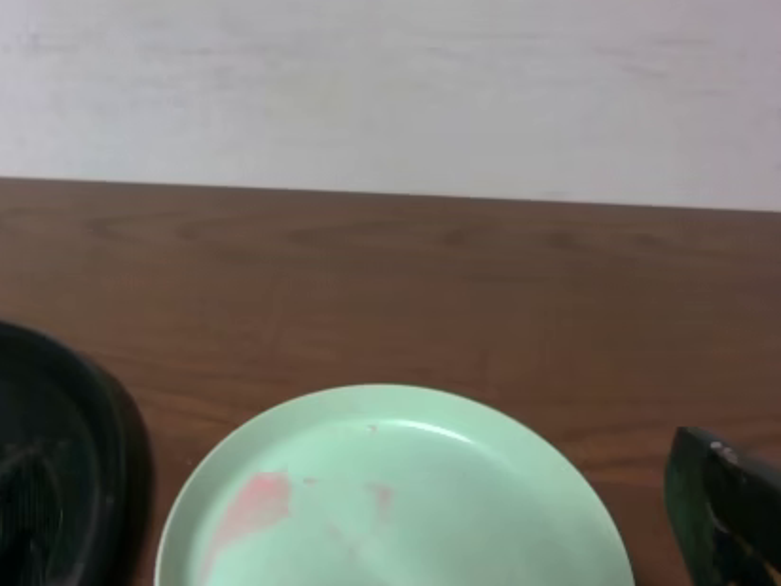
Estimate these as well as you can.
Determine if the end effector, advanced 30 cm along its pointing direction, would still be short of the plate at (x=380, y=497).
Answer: Nope
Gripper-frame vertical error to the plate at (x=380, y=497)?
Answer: Down: 14.6 cm
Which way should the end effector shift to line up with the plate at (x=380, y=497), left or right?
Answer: Right
